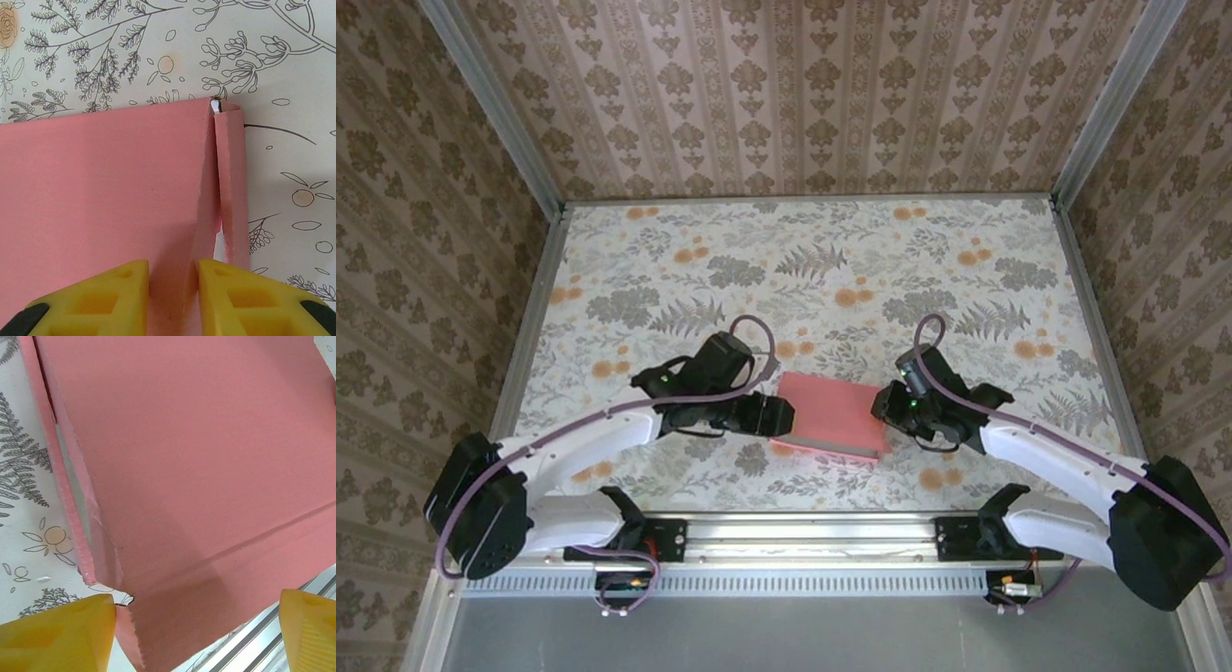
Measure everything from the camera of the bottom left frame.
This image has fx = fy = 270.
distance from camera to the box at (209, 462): 12.8 centimetres
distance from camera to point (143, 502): 11.0 centimetres
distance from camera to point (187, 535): 11.4 centimetres
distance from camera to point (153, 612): 10.3 centimetres
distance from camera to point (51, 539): 15.5 centimetres
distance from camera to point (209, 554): 11.6 centimetres
